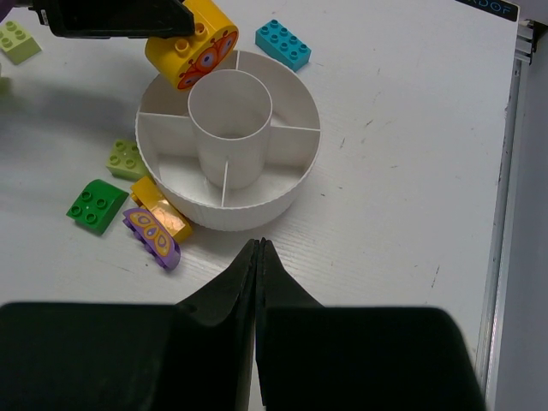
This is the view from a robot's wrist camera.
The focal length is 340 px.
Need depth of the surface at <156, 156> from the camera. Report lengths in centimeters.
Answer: roughly 29.5 cm
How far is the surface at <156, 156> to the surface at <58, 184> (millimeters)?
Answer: roughly 121 mm
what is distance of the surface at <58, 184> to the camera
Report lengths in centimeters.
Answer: roughly 33.4 cm
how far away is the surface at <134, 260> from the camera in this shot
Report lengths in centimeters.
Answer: roughly 31.9 cm
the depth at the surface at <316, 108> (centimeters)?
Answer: roughly 28.1 cm
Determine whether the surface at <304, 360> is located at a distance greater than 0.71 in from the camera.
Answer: yes
